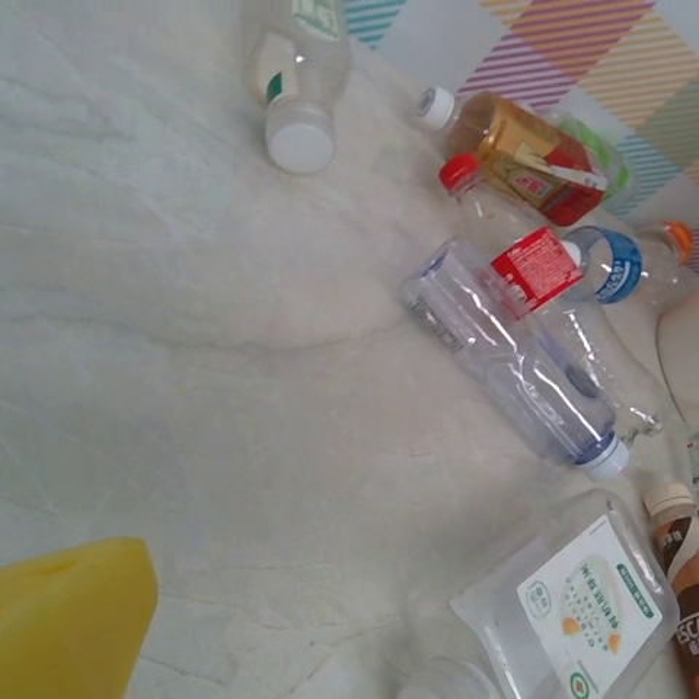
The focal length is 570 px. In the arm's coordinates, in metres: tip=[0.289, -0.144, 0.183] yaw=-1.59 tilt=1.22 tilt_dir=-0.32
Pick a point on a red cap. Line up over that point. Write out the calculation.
Red cap: pixel (463, 166)
Where the gripper would land: (138, 684)
Offset right in the image ≈ 0.112 m
Offset up in the image ≈ 0.331 m
Image right, in the arm's axes = (cos(yaw), sin(yaw)) = (cos(-1.59), sin(-1.59)) = (-0.019, -1.000)
Image up, in the arm's axes = (-sin(yaw), cos(yaw)) = (1.000, -0.019)
Move = offset right * image right + offset up * image up = 0.112 * (-0.019, -1.000) + 0.331 * (1.000, -0.019) = (0.329, -0.118) m
New position = tip + move = (0.289, -0.144) + (0.329, -0.118) = (0.618, -0.262) m
Length of the move = sqrt(0.329^2 + (-0.118)^2) = 0.350 m
Lined up to begin with (within 0.02 m)? 0.350 >= 0.02, so no
